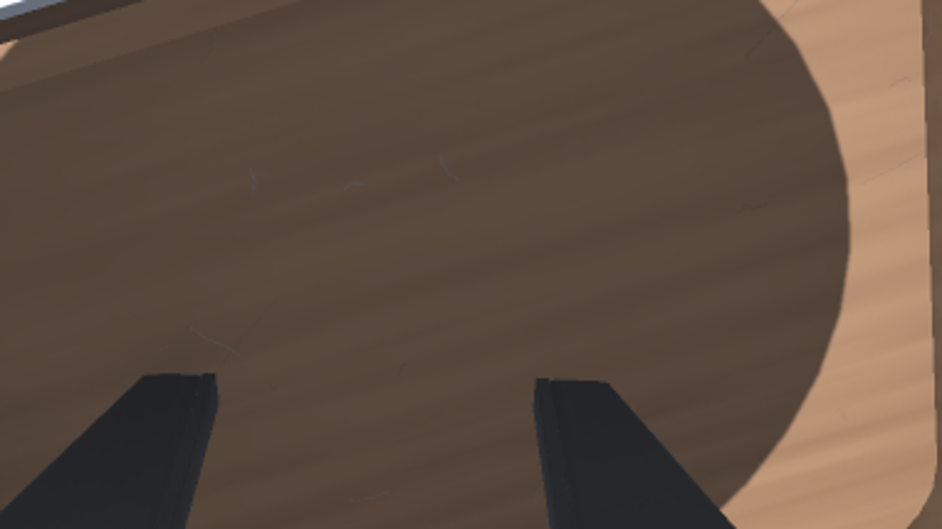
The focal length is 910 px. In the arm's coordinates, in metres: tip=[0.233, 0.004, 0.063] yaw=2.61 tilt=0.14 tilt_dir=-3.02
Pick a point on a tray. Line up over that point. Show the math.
Tray: pixel (461, 231)
Spot straight below the gripper: (371, 348)
Offset right in the image ≈ 0.009 m
Offset up in the image ≈ 0.014 m
Image right, in the arm's axes = (cos(yaw), sin(yaw)) = (cos(2.61), sin(2.61)) = (-0.862, 0.507)
Image up, in the arm's axes = (-sin(yaw), cos(yaw)) = (-0.507, -0.862)
Move = offset right × image right + offset up × image up = 0.009 × (-0.862, 0.507) + 0.014 × (-0.507, -0.862) = (-0.015, -0.008) m
New position = tip + move = (0.233, 0.004) + (-0.015, -0.008) = (0.218, -0.004) m
Length of the move = √((-0.015)² + (-0.008)²) = 0.017 m
Lined up before the move (within 0.02 m)? 0.017 < 0.02, so yes
